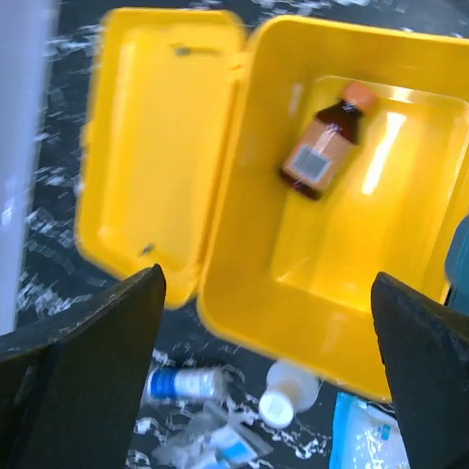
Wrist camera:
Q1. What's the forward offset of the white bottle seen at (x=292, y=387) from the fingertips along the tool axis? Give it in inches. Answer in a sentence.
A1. To be level with the white bottle seen at (x=292, y=387), the gripper must still advance 1.0 inches.

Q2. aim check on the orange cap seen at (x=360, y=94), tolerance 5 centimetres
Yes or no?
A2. No

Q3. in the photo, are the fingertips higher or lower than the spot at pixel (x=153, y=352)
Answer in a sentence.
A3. The fingertips are higher in the photo.

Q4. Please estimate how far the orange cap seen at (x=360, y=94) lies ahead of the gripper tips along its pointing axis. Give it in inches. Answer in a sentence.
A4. The axial distance from the jaws to the orange cap seen at (x=360, y=94) is 7.9 inches.

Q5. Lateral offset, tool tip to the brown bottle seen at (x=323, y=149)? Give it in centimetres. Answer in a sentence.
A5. I need to move sideways to line up with the brown bottle seen at (x=323, y=149), and the move is 4.3 centimetres right.

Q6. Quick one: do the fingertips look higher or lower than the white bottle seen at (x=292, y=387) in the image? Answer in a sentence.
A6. In the image, the fingertips appear higher than the white bottle seen at (x=292, y=387).

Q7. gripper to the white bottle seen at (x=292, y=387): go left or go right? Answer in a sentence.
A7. Measured against the claw, the white bottle seen at (x=292, y=387) lies right.

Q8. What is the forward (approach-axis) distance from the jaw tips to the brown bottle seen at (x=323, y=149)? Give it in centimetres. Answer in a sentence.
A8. The brown bottle seen at (x=323, y=149) lies ahead of the gripper tips, along the gripper axis, by 17.3 centimetres.

